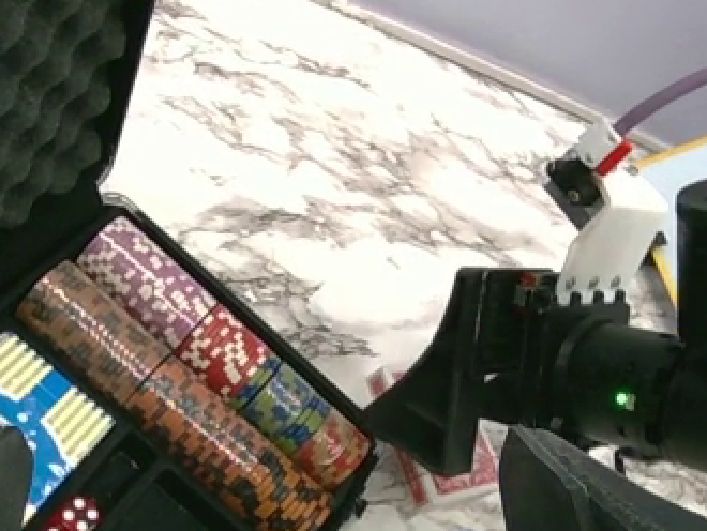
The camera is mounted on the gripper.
Query: Let me know the depth of the surface at (326, 508). (Unit: cm) Answer in JSON.
Result: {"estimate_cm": 40.5}
Query: What is the distance between the surface at (313, 450) and the surface at (106, 253), measured point to point in cm? Answer in JSON.
Result: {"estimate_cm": 14.5}
Query: Is the surface at (313, 450) nearer to the camera than the surface at (545, 504), or the other way round? Answer in JSON.
Result: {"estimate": "surface at (545, 504)"}
Query: how far is the surface at (650, 262) from the surface at (545, 504) in real life
(Unit: cm) Answer in JSON.
Result: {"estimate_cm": 72.0}
Query: what depth is the surface at (157, 442) at
(Unit: cm) Answer in JSON.
Result: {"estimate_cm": 39.3}
Query: How much extra distance from the camera does the surface at (650, 262) have compared with the surface at (91, 365) in cm? Answer in JSON.
Result: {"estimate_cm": 41.0}
Query: What is the true 3D distance from the surface at (326, 508) to the surface at (157, 442) in cm? Answer in JSON.
Result: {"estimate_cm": 8.9}
